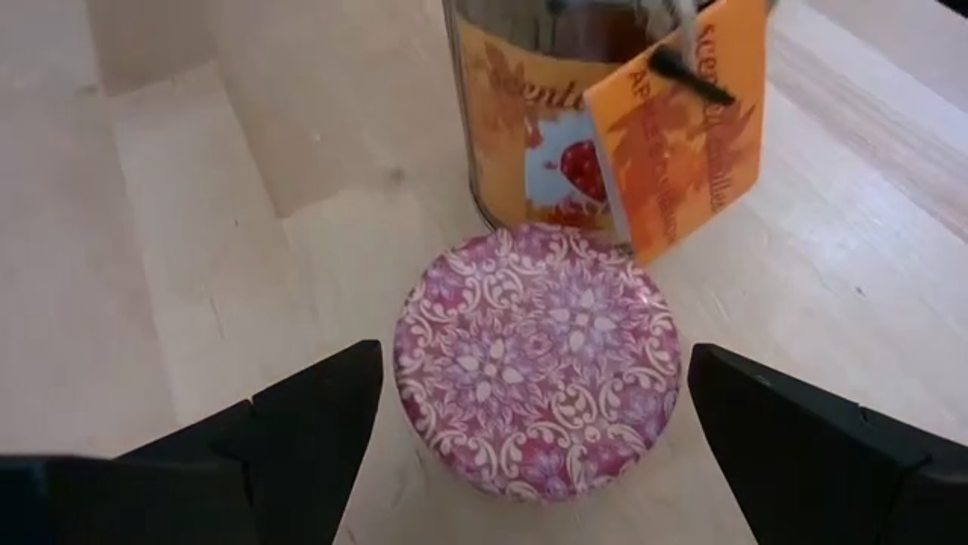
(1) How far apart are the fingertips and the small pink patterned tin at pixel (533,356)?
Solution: about 0.3 centimetres
